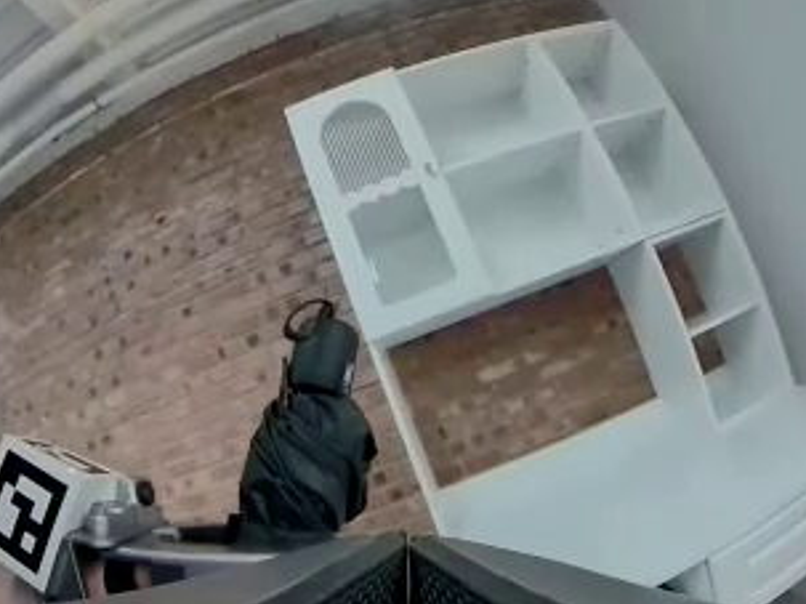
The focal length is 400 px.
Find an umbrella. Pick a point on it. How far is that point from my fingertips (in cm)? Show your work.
Where the fingertips would meet: pixel (384, 515), depth ≈ 10.7 cm
Umbrella: pixel (307, 437), depth ≈ 22.2 cm
Ahead = object depth − fingertip depth = 22.2 − 10.7 = 11.5 cm
Right of the fingertips ≈ -5.1 cm
Down from the fingertips ≈ 1.1 cm
Total distance = √(ahead² + right² + down²) = √(11.5² + (-5.1)² + 1.1²) = 12.6 cm
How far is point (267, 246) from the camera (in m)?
1.232
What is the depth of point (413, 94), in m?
1.043
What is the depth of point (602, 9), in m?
1.311
